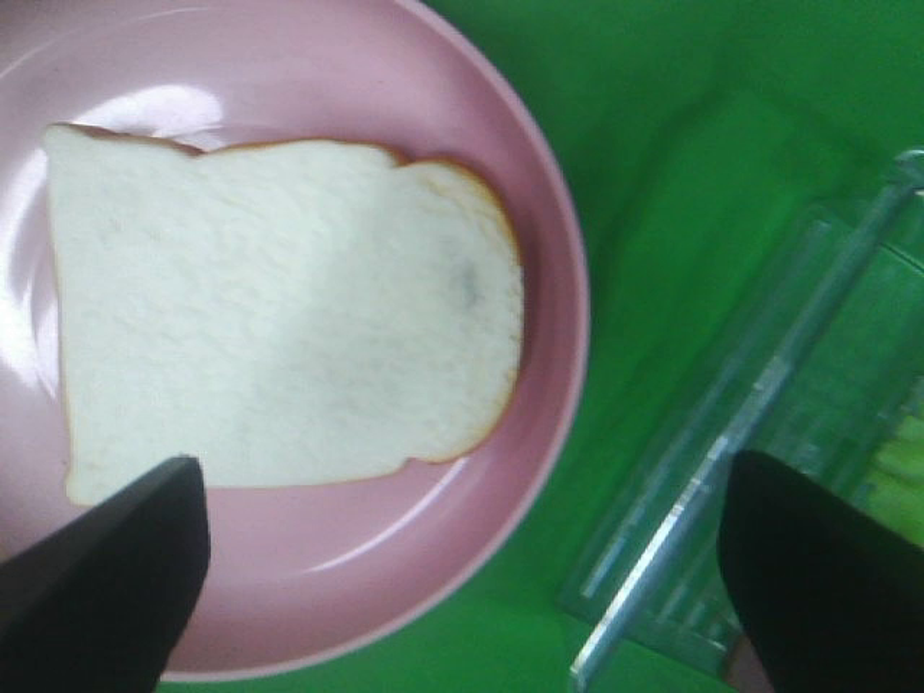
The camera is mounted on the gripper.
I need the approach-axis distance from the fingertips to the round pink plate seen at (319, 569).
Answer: about 9.1 centimeters
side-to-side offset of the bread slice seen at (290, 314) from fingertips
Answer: 4.6 centimeters left
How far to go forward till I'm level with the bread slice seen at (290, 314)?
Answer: about 8.8 centimeters
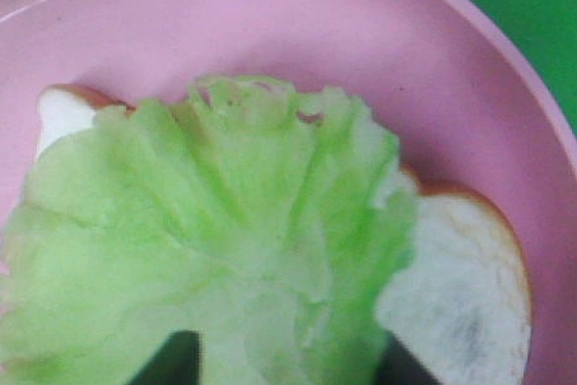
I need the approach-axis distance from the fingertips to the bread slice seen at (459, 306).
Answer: about 3.8 centimeters
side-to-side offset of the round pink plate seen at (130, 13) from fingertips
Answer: 3.4 centimeters left
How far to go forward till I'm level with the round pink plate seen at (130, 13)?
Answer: about 5.9 centimeters
